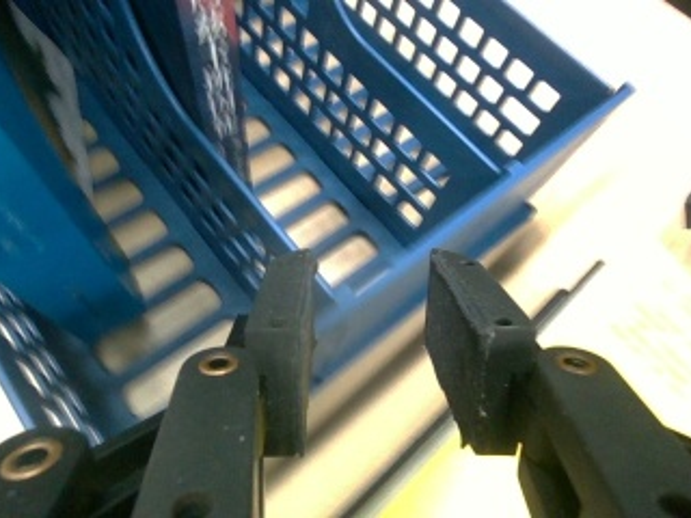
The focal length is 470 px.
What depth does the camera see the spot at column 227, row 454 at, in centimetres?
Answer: 5.4 centimeters
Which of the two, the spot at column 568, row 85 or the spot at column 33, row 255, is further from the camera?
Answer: The spot at column 568, row 85
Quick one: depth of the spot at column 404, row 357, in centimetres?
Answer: 23.3 centimeters
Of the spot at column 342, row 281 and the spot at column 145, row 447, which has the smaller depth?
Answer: The spot at column 145, row 447
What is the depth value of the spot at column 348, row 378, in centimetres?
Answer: 22.3 centimeters
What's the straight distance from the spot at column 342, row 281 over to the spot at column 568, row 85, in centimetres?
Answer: 14.3 centimeters
